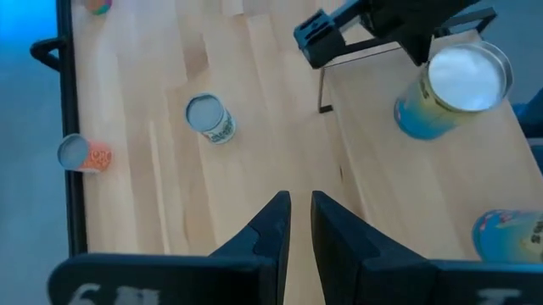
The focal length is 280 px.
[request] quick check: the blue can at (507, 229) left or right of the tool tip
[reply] right
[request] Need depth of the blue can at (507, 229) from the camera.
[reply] 0.250 m
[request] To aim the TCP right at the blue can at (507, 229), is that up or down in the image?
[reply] down
